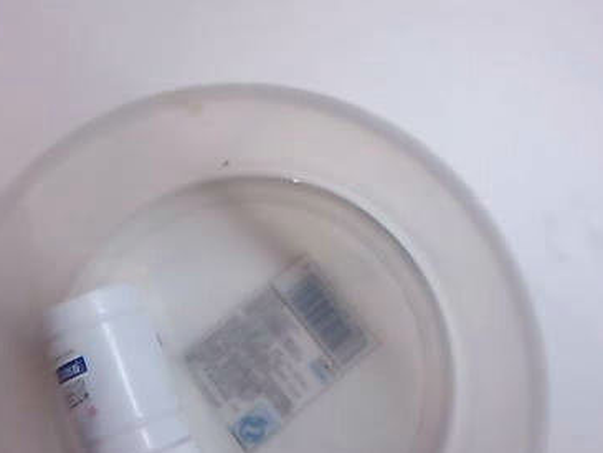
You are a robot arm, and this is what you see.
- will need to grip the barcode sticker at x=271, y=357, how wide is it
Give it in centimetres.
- Somewhere near 4.0 cm.
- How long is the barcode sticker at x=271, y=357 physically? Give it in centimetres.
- close to 5.6 cm
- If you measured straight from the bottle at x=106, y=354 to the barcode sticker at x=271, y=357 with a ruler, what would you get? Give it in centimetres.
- It's about 5.9 cm.
